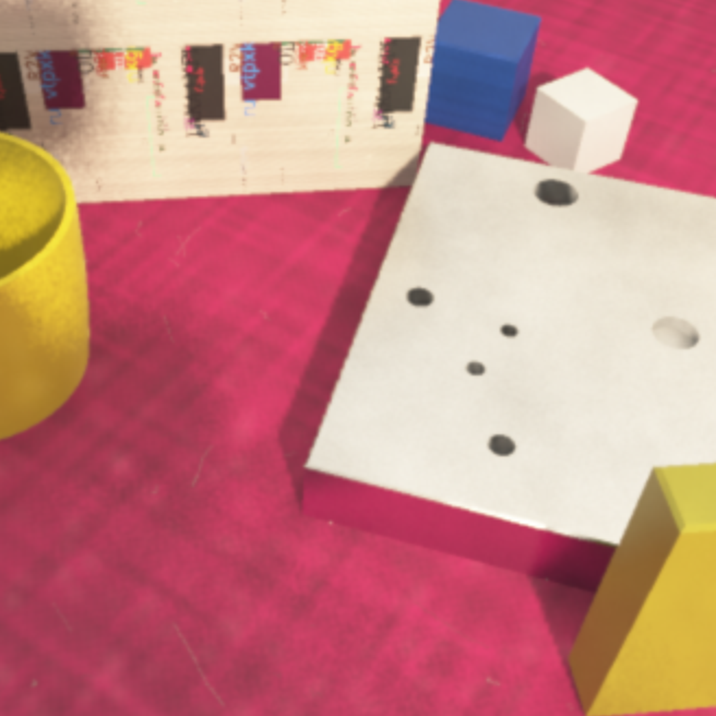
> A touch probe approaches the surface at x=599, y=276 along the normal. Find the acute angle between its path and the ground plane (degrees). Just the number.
90
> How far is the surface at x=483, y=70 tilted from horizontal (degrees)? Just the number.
90
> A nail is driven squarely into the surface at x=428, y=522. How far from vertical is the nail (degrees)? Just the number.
90
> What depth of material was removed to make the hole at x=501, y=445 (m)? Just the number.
0.006
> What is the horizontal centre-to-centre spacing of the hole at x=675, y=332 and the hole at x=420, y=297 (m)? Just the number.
0.060
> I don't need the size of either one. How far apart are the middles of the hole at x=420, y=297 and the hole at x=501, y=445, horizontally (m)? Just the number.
0.048
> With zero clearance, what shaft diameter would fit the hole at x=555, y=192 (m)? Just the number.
0.012
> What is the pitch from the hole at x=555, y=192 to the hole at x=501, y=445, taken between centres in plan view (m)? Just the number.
0.091
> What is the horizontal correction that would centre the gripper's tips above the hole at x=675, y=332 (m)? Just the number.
0.175
